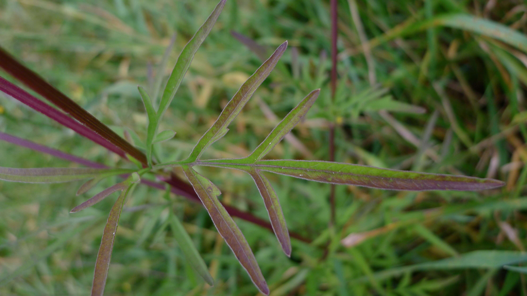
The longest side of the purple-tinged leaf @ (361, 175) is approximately 7 centimetres.
